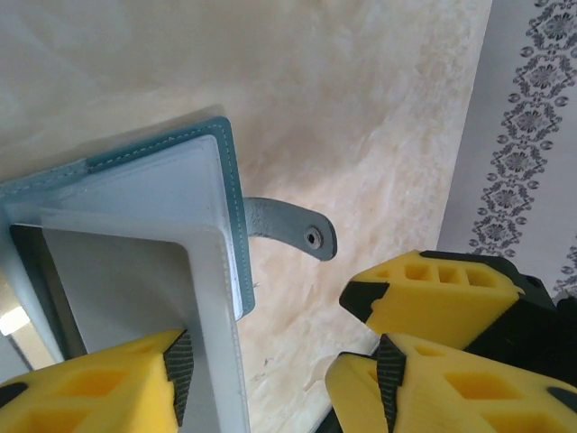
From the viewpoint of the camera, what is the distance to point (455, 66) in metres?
0.39

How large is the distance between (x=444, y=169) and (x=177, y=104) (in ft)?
1.40

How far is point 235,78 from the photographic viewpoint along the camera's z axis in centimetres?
14.7

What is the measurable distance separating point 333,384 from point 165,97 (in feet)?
0.37

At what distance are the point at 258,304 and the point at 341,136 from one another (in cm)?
11.8

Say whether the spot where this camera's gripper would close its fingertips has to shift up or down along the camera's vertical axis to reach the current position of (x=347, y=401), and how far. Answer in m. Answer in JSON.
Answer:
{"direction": "down", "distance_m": 0.022}

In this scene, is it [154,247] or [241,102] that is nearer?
[154,247]

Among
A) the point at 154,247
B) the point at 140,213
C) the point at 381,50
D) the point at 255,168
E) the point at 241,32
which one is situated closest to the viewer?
the point at 154,247

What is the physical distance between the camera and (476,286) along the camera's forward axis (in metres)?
0.14

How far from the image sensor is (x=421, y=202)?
0.43 m

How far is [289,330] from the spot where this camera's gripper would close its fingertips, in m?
0.16

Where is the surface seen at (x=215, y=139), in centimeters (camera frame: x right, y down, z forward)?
(-2.6, -3.1, 13.8)

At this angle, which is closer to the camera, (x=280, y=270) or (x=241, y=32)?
(x=241, y=32)

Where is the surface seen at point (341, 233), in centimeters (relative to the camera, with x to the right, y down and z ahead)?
(4.5, 1.0, 27.2)

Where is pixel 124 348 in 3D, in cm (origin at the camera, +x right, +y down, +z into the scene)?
(-3.5, 2.9, 7.8)

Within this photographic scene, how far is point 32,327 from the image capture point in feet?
0.35

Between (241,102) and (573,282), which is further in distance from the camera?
(573,282)

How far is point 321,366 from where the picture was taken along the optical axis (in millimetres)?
318

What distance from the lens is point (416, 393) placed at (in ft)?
0.23

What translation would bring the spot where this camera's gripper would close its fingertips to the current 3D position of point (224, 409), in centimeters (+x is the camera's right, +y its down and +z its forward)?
(-1.7, 1.8, 0.3)

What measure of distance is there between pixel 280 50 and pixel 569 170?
20.09 inches

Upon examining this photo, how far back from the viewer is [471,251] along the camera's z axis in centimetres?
59.7

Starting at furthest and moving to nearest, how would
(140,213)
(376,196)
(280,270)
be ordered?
(376,196)
(280,270)
(140,213)

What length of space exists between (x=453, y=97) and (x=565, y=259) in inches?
12.63

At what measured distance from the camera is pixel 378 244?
34.5 cm

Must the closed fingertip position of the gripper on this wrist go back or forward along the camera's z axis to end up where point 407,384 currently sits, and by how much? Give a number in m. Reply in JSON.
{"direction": "back", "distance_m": 0.020}

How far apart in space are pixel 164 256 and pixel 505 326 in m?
0.13
